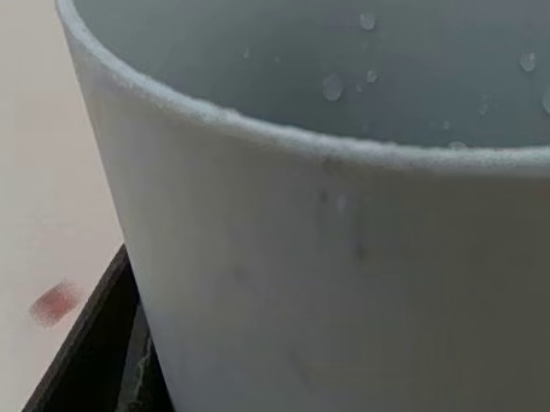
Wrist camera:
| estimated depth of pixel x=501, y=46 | 11 centimeters |
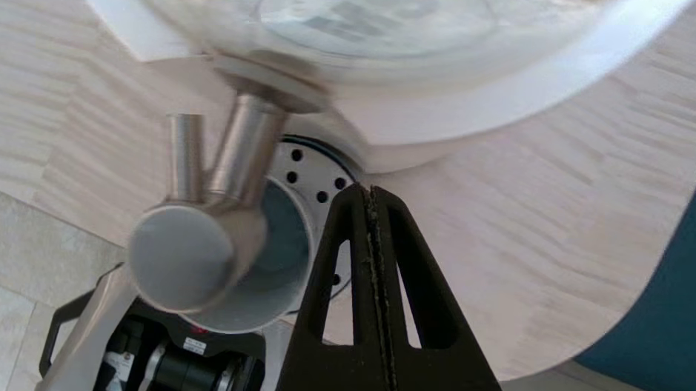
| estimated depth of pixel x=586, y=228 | 35 centimeters |
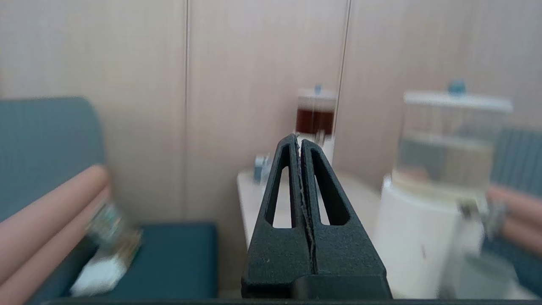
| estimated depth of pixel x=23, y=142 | 80 centimeters |
